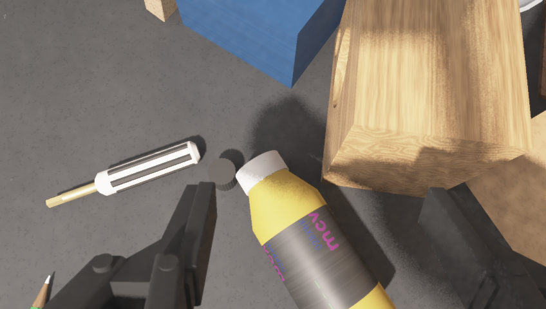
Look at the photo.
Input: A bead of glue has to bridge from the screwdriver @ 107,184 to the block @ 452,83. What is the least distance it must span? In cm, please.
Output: ~8.1 cm
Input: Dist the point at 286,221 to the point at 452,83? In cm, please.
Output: ~10.1 cm
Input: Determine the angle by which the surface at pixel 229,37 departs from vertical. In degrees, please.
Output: ~0 deg
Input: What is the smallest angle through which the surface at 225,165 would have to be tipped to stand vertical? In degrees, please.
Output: ~90 deg
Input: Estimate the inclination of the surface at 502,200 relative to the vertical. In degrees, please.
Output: ~0 deg
